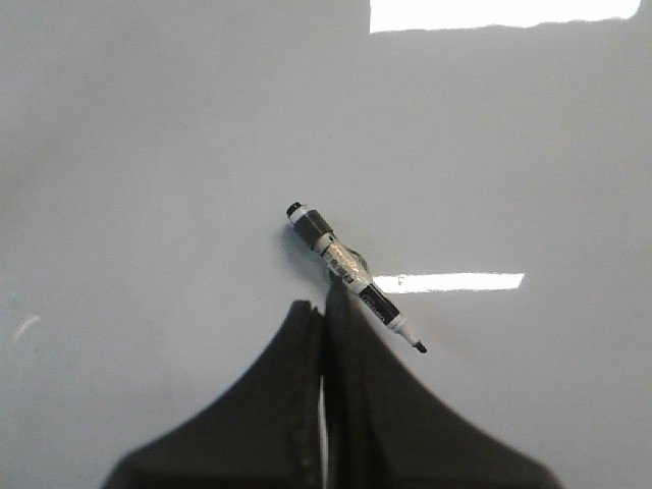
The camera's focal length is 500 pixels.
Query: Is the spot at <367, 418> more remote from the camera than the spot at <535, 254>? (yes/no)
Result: No.
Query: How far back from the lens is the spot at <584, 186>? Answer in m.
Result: 0.386
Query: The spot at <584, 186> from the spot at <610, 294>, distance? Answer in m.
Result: 0.083
